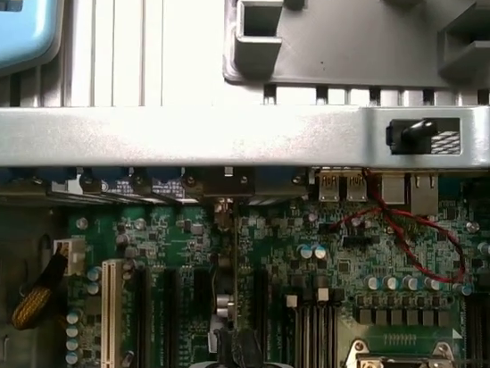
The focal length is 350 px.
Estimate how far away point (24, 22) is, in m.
0.236
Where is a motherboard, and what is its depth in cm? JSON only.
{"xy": [344, 257], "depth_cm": 24.2}
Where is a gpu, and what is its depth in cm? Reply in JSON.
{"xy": [226, 284], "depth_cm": 18.7}
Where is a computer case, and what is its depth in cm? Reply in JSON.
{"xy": [191, 137], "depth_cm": 9.6}
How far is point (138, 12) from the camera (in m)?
0.269
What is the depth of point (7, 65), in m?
0.243
